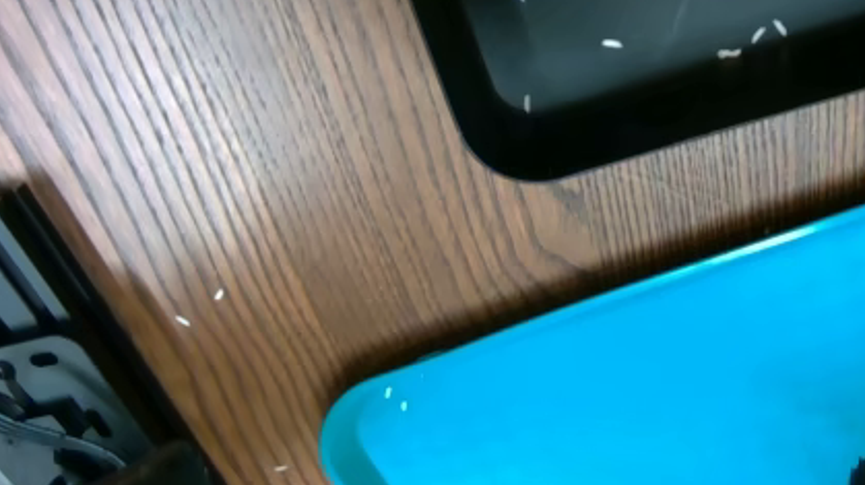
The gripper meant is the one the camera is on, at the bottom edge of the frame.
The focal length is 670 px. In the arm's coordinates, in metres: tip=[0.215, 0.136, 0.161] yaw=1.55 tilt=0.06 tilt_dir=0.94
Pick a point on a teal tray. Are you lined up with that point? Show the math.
Teal tray: at (595, 465)
Where the gripper would land: (508, 124)
Offset right in the image ≈ 0.041 m
Offset up in the image ≈ -0.177 m
Image right, in the arm's axes = (cos(yaw), sin(yaw)) = (cos(1.55), sin(1.55)) = (0.021, 1.000)
Image up, in the arm's axes = (-sin(yaw), cos(yaw)) = (-1.000, 0.021)
Move = offset right × image right + offset up × image up = 0.041 × (0.021, 1.000) + (-0.177) × (-1.000, 0.021) = (0.178, 0.037) m
Goal = tip + move = (0.215, 0.136) + (0.178, 0.037) = (0.393, 0.173) m
Distance to move = √(0.178² + 0.037²) = 0.182 m
Lined up (within 0.02 m)? 0.182 ≥ 0.02, so no
